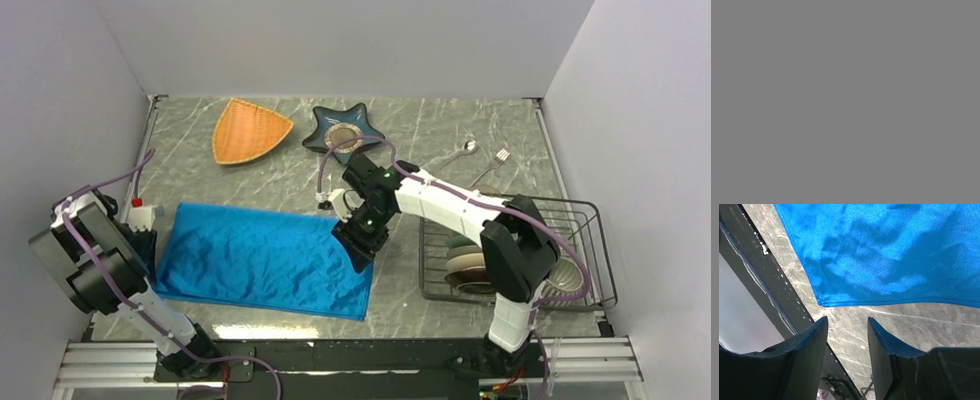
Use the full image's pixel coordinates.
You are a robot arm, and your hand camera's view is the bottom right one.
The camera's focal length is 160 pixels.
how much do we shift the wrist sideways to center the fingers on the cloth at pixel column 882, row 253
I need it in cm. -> right 3.7
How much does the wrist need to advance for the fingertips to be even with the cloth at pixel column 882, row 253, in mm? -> 70
